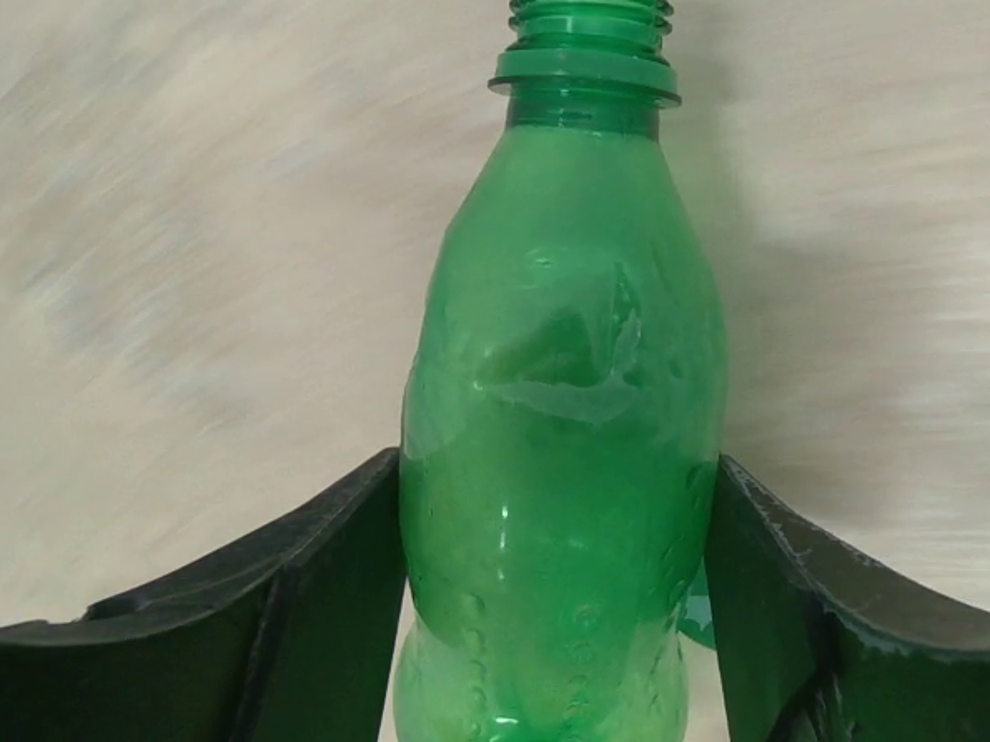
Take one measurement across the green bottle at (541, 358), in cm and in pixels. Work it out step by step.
Real size ≈ 4.8 cm
Opposite edges: (418, 353), (723, 367)
Size in the image = √((723 − 418)² + (367 − 353)²) = 305 px
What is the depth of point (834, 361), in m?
0.145
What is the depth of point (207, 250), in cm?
18.6
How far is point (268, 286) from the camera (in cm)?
18.3
